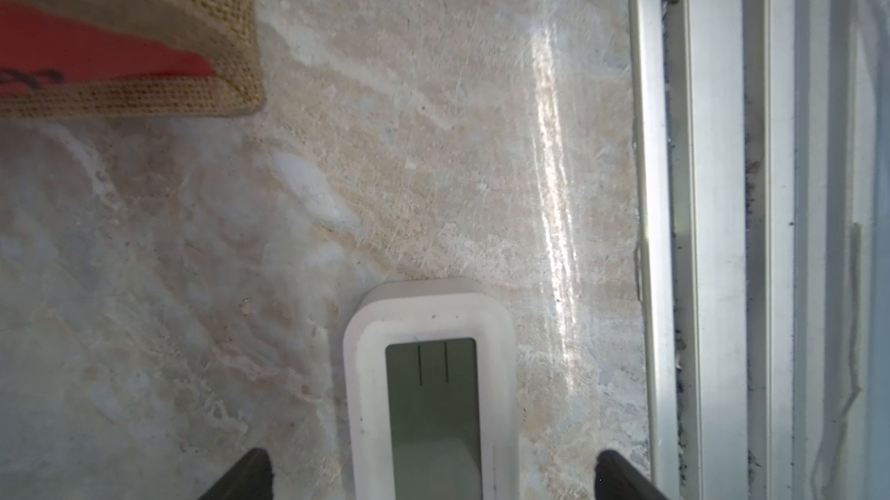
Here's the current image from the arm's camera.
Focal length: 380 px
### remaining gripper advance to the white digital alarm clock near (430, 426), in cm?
1.9 cm

